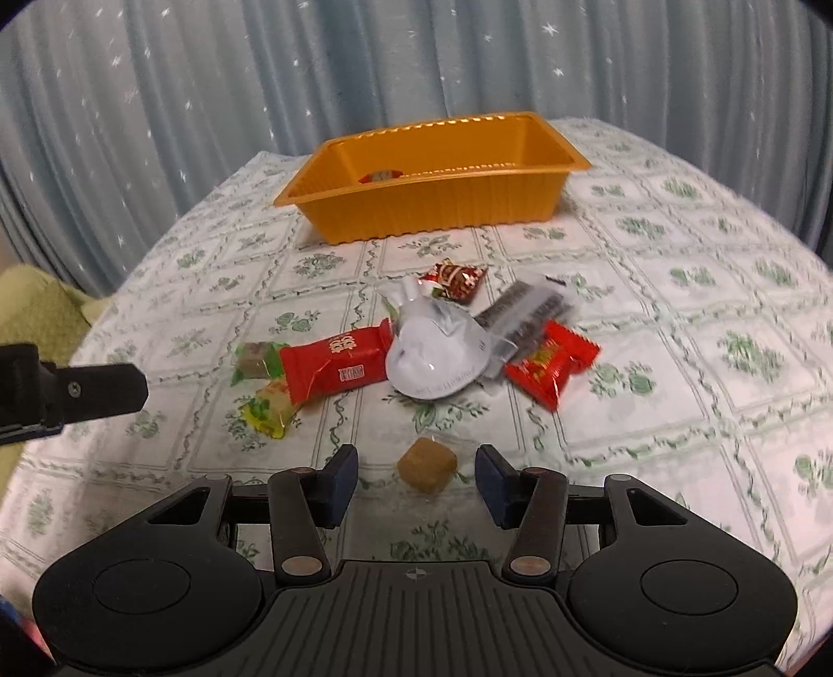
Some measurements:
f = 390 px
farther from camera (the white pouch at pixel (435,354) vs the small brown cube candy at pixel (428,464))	white pouch
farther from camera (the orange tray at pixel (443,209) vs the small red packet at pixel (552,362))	orange tray
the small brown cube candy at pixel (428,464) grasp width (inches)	0.9
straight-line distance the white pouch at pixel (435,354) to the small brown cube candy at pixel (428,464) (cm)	5.5
